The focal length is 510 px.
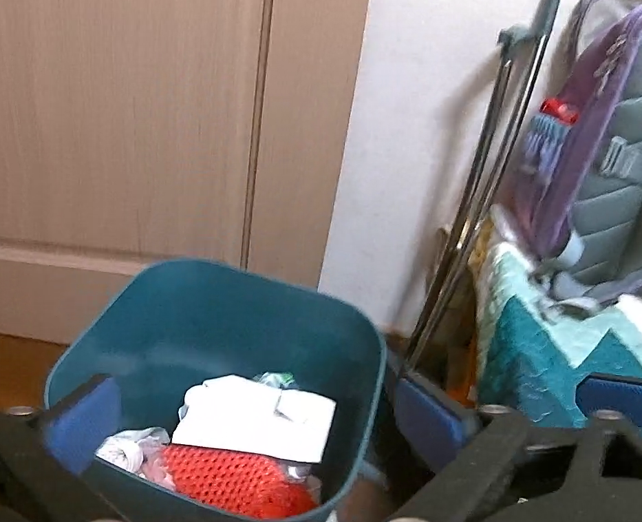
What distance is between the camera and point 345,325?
1.514ft

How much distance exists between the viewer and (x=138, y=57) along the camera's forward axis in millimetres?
631

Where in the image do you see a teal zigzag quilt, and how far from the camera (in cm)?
[573,364], 55.0 cm

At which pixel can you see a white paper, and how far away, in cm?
(257, 414), 42.7 cm

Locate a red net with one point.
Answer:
[229, 480]

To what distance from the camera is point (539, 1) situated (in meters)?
0.64

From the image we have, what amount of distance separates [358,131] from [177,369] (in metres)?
0.48

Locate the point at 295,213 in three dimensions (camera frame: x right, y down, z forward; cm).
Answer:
(-3.9, -7.2, 78.7)

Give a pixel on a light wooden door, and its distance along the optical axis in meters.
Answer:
(99, 39), 0.609 meters

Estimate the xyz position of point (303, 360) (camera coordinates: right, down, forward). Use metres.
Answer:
(-0.017, 0.098, 0.503)

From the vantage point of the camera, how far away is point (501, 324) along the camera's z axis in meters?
0.61

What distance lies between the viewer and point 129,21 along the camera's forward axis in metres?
0.60

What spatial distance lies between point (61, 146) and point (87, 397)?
2.308 feet

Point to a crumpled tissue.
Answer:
(126,447)

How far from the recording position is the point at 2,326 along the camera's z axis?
894mm

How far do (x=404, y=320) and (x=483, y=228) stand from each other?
299 millimetres

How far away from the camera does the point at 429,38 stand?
2.316 feet

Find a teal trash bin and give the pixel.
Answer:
(229,328)

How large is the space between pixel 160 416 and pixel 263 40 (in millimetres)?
484

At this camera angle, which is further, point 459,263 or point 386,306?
point 386,306

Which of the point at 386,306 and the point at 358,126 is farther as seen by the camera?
the point at 386,306

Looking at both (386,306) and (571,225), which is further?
(386,306)

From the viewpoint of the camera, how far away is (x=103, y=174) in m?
0.73
